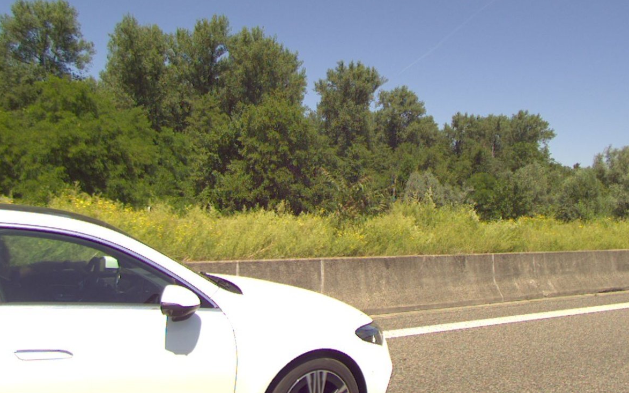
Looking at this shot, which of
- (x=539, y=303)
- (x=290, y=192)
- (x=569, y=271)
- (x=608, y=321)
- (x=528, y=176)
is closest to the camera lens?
(x=608, y=321)

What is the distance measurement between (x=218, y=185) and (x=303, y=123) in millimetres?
7794

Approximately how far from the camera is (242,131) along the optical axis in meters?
35.7

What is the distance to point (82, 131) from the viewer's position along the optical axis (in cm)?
3221

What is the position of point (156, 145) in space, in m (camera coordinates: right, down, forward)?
(-14.48, -4.48, 47.89)

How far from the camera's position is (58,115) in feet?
113

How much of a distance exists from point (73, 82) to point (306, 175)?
1649 centimetres

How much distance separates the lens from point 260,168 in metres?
34.0

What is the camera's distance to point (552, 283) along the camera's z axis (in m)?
10.4

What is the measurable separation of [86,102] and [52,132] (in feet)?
15.2

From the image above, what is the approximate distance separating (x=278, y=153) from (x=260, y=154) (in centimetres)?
128

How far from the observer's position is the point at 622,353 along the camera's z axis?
18.9 feet

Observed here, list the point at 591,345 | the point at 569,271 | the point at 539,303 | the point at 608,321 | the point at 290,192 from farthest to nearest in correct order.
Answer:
the point at 290,192, the point at 569,271, the point at 539,303, the point at 608,321, the point at 591,345

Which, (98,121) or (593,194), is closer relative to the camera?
(98,121)

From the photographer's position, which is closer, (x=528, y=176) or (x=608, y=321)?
(x=608, y=321)

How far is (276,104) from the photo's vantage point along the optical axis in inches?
1356

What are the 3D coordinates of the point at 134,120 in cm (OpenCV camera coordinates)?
(-1611, -649, 4690)

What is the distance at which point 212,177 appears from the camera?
39.6 m

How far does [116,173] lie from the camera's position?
34.2 meters

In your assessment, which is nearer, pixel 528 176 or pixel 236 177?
pixel 236 177

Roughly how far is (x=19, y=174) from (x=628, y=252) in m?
31.2

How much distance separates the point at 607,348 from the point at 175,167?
1723 inches

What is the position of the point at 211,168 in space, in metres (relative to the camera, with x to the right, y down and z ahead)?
(-7.09, -1.85, 35.86)
